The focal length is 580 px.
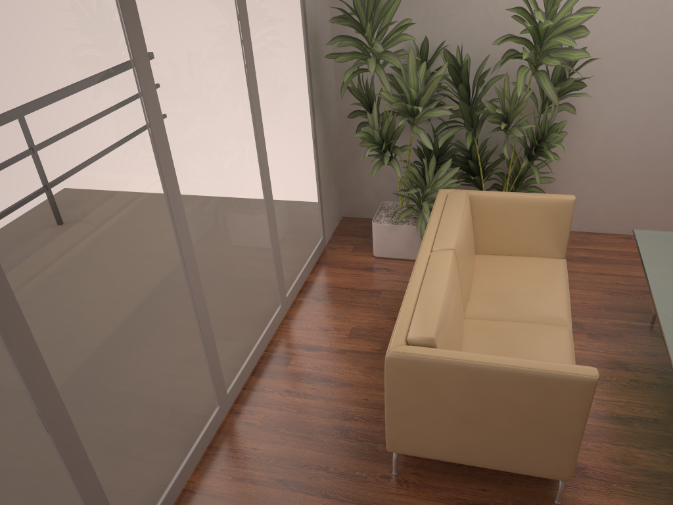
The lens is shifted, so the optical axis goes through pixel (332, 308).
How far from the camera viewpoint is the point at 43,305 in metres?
1.91

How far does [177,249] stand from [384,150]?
2.08 meters

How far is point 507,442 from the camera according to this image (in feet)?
8.53

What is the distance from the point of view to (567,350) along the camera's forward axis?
3.01 meters

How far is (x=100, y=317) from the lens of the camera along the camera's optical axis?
2.20 metres

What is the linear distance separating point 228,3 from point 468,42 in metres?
2.14

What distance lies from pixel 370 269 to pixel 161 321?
2.32 meters

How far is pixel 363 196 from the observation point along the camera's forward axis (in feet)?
17.3

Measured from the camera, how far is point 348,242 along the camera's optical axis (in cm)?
503

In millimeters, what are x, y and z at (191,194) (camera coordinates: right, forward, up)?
(-667, 2750, 540)

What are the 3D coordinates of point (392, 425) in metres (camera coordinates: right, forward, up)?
(0.28, 2.74, -0.55)

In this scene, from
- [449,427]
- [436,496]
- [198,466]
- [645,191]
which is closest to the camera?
[449,427]

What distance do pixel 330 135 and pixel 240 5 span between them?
1.86 metres

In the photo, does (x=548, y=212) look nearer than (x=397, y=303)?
Yes

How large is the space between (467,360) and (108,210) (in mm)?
1547

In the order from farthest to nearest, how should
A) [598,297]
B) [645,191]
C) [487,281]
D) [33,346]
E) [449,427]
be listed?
[645,191] → [598,297] → [487,281] → [449,427] → [33,346]

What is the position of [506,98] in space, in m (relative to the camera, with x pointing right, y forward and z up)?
(1.09, 3.63, 1.31)

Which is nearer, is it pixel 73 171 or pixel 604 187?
pixel 73 171

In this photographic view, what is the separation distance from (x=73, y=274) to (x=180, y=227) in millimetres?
717

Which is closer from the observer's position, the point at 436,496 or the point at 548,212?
the point at 436,496

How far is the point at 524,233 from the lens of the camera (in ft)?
12.4

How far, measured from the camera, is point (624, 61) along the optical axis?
13.5 ft

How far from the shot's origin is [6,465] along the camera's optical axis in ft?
6.00
